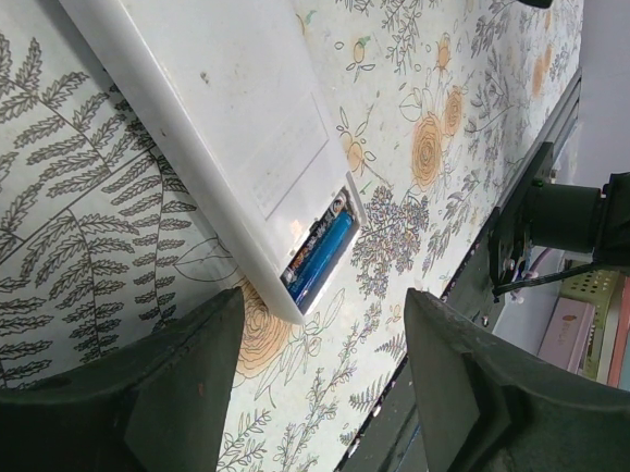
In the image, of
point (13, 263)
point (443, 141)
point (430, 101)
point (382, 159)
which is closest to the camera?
point (13, 263)

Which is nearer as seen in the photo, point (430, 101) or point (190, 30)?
point (190, 30)

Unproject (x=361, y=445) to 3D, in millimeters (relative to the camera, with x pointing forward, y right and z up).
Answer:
(253, 26, -114)

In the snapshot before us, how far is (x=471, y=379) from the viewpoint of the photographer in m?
0.079

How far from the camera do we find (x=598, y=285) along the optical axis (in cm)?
80.2

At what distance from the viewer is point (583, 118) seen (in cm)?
67.9

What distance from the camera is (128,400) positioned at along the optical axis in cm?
6.9

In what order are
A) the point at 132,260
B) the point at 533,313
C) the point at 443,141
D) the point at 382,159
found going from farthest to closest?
the point at 533,313
the point at 443,141
the point at 382,159
the point at 132,260

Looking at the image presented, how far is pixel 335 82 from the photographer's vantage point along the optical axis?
0.181m

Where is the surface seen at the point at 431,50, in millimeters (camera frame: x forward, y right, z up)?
(246, 62, 98)

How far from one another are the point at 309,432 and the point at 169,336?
0.427 ft

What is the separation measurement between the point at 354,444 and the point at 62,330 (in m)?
0.181

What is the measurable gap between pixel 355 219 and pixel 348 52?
66mm

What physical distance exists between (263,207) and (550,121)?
0.494 m

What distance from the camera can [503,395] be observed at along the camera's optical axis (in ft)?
0.219

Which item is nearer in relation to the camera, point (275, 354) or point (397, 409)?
point (275, 354)

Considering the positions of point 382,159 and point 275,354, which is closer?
point 275,354

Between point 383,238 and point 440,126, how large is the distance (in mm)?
84

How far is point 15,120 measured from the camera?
9.5cm

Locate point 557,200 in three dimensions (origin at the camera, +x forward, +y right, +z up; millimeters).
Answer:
(425, 224, 33)

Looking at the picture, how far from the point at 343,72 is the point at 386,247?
0.306ft

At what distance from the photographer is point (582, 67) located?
646mm

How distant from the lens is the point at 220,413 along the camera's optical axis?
0.413ft
